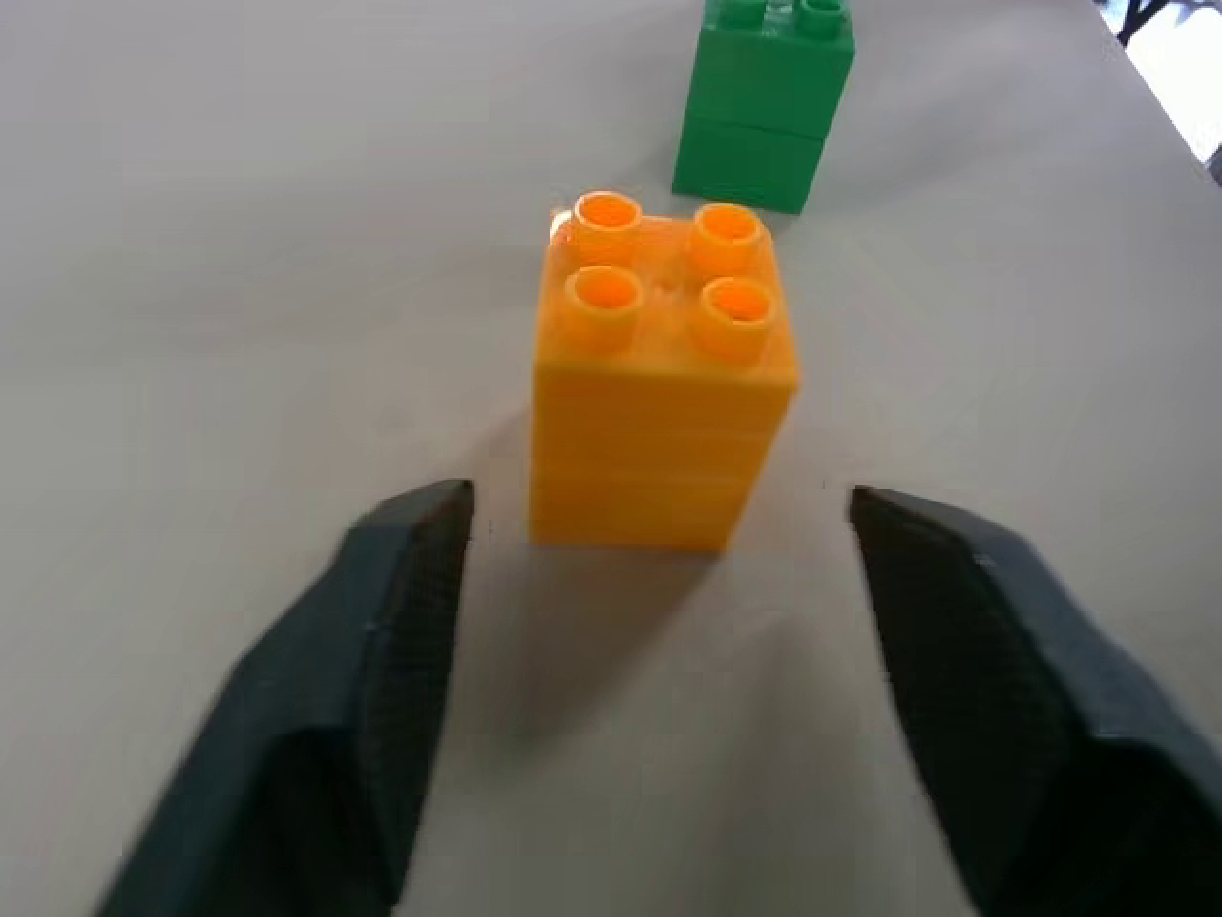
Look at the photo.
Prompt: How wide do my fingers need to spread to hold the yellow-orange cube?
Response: 3.0 cm

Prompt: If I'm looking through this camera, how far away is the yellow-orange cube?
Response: 8.8 cm

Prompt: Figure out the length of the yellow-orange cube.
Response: 4.6 cm

